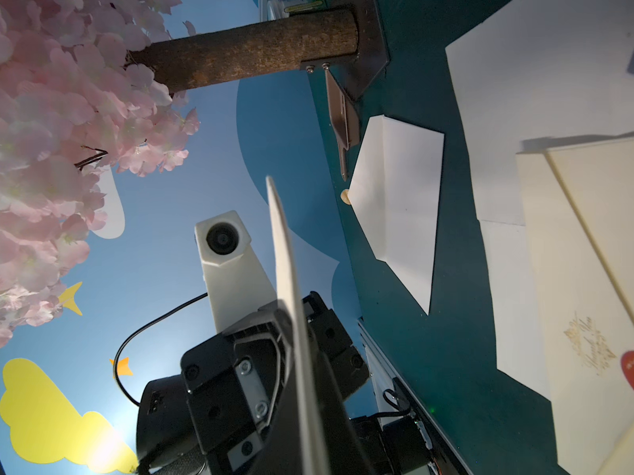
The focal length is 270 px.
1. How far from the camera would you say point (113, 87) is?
225 mm.
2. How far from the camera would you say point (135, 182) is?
620 mm.
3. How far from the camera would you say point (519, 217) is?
190 mm.
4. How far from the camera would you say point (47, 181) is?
170 mm.
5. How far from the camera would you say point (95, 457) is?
710 mm.
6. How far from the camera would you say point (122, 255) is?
643 mm.
